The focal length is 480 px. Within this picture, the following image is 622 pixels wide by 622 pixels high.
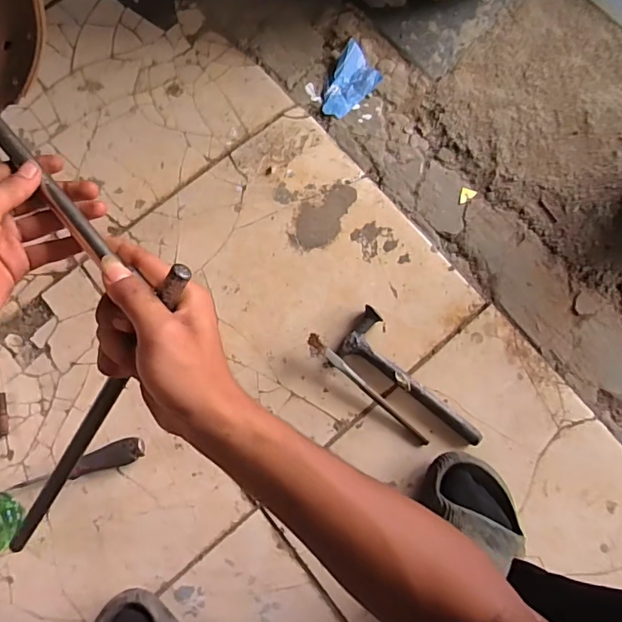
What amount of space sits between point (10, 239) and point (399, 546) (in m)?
0.335

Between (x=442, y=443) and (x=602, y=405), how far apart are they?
215mm

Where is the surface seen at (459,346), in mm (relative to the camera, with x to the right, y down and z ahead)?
(191, 42, 645)

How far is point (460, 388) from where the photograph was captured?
634 millimetres

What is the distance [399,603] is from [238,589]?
0.320 metres

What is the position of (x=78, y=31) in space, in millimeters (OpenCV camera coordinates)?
(-367, -440, 699)

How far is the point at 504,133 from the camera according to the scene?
703 millimetres

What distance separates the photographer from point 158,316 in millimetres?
290

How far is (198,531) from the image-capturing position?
0.605m

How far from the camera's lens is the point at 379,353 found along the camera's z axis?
64.5 centimetres

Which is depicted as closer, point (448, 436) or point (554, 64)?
point (448, 436)

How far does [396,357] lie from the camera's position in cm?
64.3

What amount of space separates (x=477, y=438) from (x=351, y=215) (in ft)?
1.073

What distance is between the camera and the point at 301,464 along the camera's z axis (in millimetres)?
321

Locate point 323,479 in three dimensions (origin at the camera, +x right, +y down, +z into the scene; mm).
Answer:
(6, 107, 325)

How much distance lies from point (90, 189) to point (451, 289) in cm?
47.6

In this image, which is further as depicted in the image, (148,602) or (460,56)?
(460,56)

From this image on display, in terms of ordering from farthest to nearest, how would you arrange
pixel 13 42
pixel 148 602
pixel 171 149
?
pixel 171 149 > pixel 148 602 > pixel 13 42

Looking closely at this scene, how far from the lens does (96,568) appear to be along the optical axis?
59.1cm

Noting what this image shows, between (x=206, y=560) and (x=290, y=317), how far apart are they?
0.307 m

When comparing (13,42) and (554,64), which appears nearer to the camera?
(13,42)

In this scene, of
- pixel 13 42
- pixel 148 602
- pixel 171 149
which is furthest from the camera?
pixel 171 149

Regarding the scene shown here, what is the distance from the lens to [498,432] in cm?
63.2
